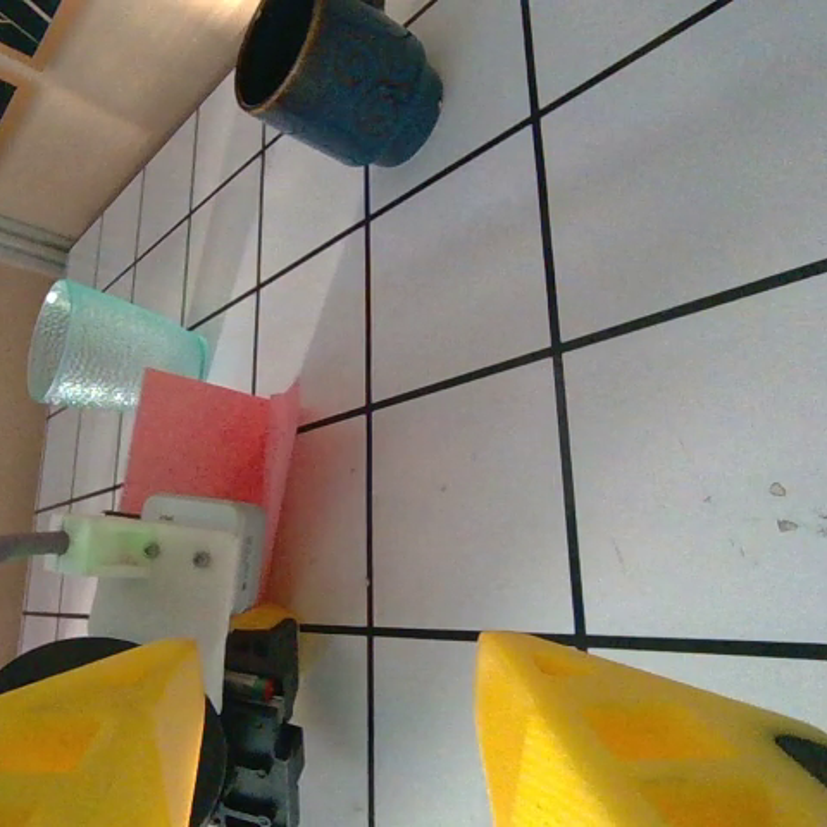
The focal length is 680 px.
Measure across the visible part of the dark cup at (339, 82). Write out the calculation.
True size ~ 9.3 cm
Opposite edges: (236, 82), (440, 82)
Size in the image = 440 - 236 = 204 px
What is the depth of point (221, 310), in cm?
45.5
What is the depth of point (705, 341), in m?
0.20
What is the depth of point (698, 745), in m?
0.06
